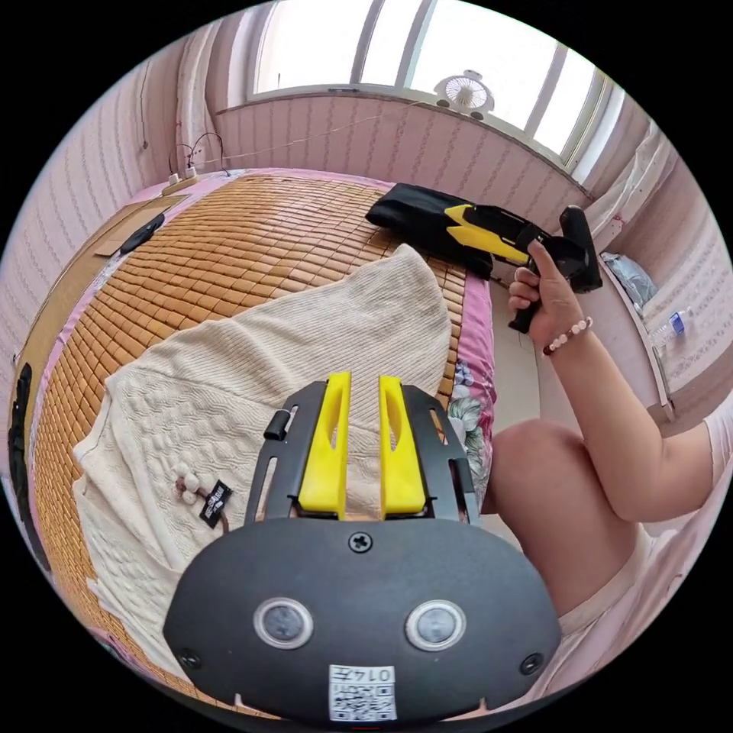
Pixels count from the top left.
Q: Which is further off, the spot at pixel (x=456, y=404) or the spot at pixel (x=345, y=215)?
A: spot at pixel (x=345, y=215)
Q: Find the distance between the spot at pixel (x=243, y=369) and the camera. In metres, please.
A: 0.291
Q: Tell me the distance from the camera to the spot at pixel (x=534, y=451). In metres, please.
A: 0.307
